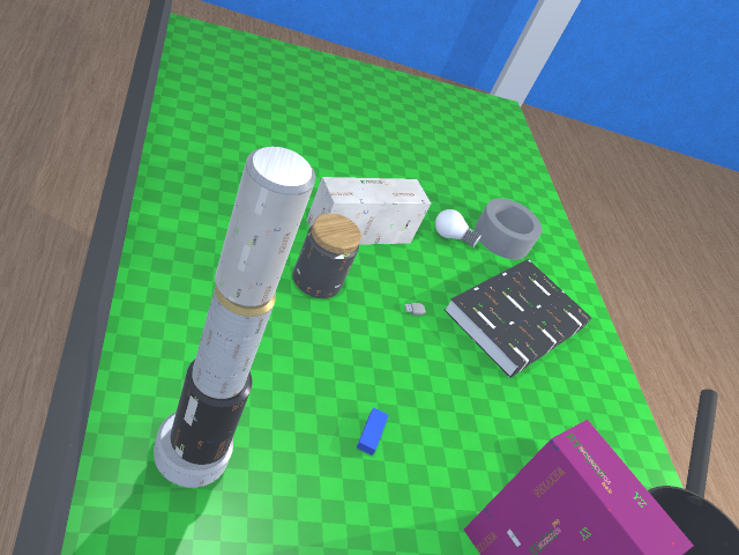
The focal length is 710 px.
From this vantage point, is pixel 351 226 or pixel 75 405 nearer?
pixel 75 405

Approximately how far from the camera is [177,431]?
0.742 m

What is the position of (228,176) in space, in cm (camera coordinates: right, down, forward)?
(-23.2, -16.6, 116.5)

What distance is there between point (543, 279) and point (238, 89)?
66.5 centimetres

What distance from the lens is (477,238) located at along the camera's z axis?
1216 millimetres

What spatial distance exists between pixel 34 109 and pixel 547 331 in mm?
1881

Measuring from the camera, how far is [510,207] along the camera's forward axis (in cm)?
130.1

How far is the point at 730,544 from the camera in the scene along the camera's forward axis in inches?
35.09

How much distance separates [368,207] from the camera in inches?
43.16

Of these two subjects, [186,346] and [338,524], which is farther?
[186,346]

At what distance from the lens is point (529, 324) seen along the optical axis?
3.676ft

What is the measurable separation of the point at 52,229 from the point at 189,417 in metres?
1.452

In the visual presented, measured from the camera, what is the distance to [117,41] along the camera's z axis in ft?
8.800

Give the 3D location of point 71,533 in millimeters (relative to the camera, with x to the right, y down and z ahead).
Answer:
(-300, 257, 706)

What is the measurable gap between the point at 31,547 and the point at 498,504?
50.3 centimetres

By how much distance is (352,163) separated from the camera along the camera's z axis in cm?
130.7

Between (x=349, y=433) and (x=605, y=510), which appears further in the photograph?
(x=349, y=433)
